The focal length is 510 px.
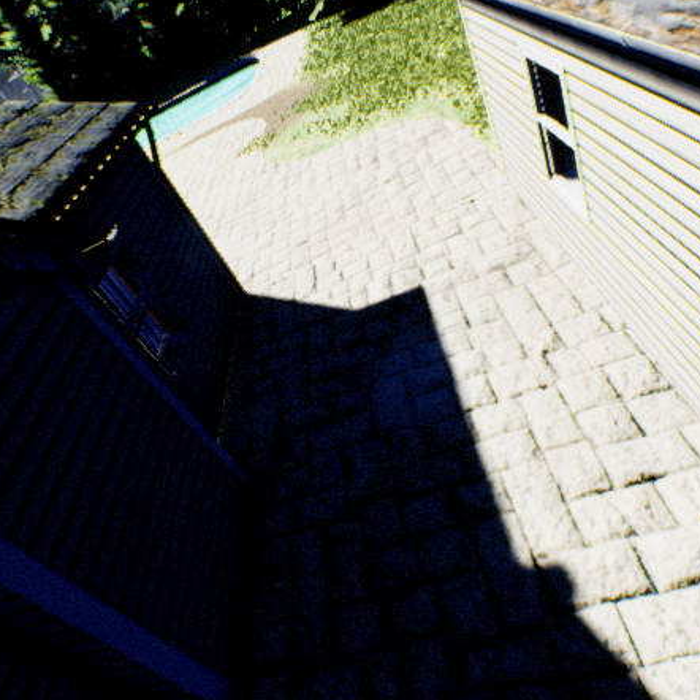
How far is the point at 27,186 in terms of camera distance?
14.7 feet

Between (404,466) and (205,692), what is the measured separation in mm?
2471

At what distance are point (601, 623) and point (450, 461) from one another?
1.64 meters

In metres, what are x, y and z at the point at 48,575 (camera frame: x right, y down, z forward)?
(-1.78, 1.31, 2.96)

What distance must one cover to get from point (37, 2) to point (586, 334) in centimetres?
4340

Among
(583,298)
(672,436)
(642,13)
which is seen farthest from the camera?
(583,298)

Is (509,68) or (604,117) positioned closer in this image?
(604,117)

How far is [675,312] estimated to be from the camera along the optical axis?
13.3 ft

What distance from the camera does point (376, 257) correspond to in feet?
26.2

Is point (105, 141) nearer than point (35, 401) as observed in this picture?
No

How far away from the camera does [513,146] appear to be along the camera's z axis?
261 inches

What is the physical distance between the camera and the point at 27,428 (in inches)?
123

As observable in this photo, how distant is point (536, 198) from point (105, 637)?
6.44 metres

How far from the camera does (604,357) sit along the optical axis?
518 cm

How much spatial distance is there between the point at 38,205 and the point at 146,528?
9.85ft

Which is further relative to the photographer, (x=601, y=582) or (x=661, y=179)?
(x=601, y=582)

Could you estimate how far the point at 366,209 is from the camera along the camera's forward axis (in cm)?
920

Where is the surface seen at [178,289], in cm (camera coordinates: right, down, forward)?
(-240, -86, 677)

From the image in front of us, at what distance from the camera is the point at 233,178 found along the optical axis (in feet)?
45.1

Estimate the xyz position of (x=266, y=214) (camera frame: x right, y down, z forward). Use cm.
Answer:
(-189, -305, 1094)

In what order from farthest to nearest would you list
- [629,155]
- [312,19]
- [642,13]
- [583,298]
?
[312,19]
[583,298]
[629,155]
[642,13]

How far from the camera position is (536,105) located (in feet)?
16.8

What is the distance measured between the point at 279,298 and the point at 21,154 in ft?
14.0
